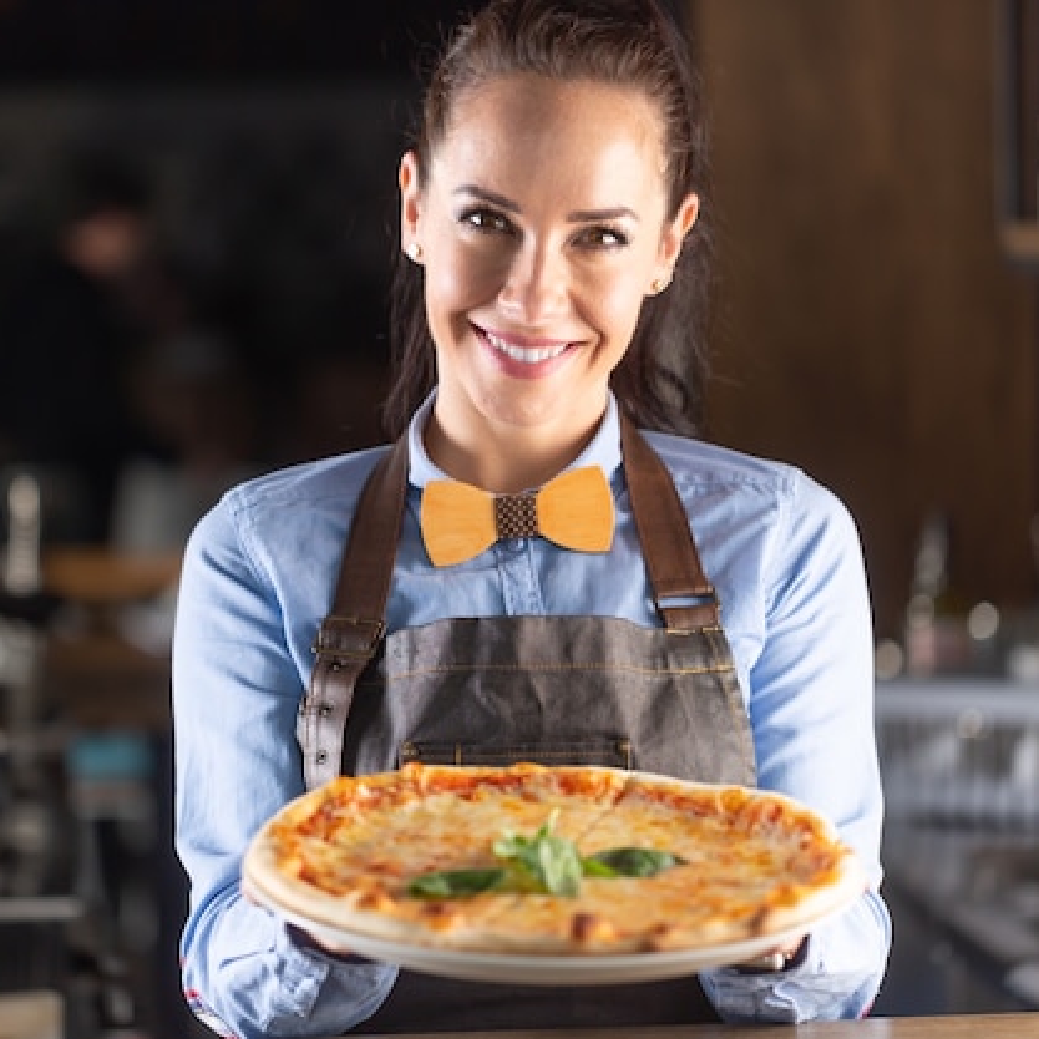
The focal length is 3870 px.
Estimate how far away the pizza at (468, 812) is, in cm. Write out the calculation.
Endpoints: (260, 859), (856, 859)
Physical size ~ 31.7 cm
Size in the image = 856 - 260 = 596 px
Depth = focal length * physical size / size in the image = 3870 * 31.7 / 596 = 205.8 cm
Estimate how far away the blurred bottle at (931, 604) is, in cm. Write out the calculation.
Endpoints: (938, 513), (937, 675)
Physical size ~ 19.1 cm
Size in the image = sqrt((938 - 937)**2 + (675 - 513)**2) = 162 px
Depth = focal length * physical size / size in the image = 3870 * 19.1 / 162 = 456.3 cm
